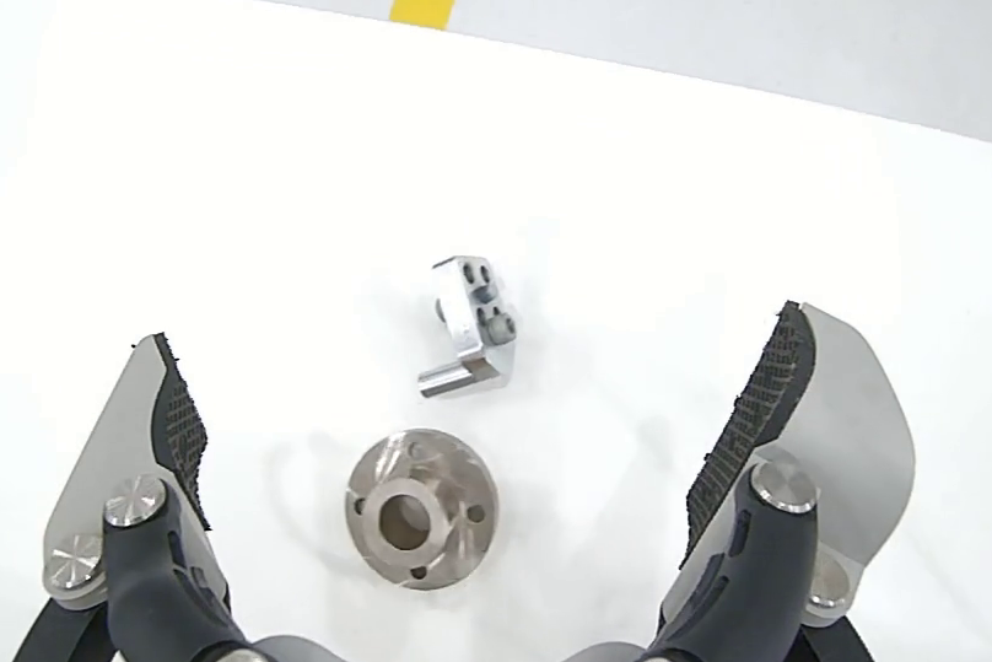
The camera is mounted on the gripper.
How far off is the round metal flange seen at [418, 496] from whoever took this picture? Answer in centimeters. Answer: It's roughly 19.1 cm from the lens.
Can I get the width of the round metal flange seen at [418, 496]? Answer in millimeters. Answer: My estimate is 52 mm.
